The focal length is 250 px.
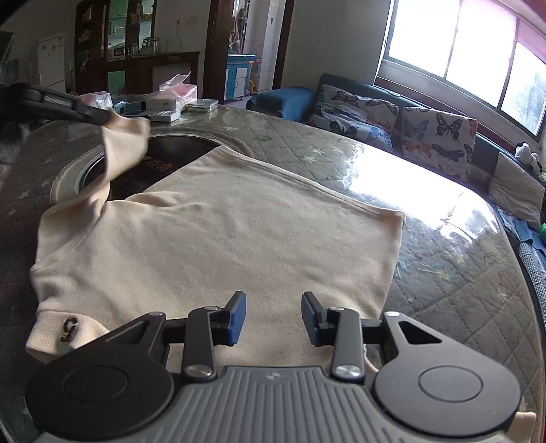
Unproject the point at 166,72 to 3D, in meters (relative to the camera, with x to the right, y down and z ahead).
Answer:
(-1.139, -1.756, 2.118)

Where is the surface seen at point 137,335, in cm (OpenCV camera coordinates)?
(-4.5, 3.3, 7.2)

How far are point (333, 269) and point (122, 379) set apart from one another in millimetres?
194

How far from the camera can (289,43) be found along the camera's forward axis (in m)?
1.696

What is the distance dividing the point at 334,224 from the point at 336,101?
1.716 metres

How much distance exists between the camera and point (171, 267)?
19.8 cm

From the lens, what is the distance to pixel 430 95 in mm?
1898

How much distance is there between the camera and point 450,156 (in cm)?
144.0

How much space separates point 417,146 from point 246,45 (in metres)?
3.524

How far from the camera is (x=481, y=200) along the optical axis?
43.1 cm

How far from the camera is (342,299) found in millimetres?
192

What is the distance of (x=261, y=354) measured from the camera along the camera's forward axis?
15.3 cm

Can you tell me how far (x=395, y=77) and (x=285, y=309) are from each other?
2.721 meters

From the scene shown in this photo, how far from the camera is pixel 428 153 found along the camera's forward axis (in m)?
1.493

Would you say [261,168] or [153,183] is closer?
[153,183]

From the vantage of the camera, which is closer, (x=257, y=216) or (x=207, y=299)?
(x=207, y=299)

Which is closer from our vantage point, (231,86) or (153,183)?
(153,183)

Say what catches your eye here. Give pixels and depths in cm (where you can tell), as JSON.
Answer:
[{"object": "dark round inset", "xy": [143, 167], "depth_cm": 32.8}, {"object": "cream T-shirt", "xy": [218, 245], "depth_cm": 22.4}, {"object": "quilted table", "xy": [444, 273], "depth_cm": 24.4}, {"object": "sleeve", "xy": [126, 143]}]
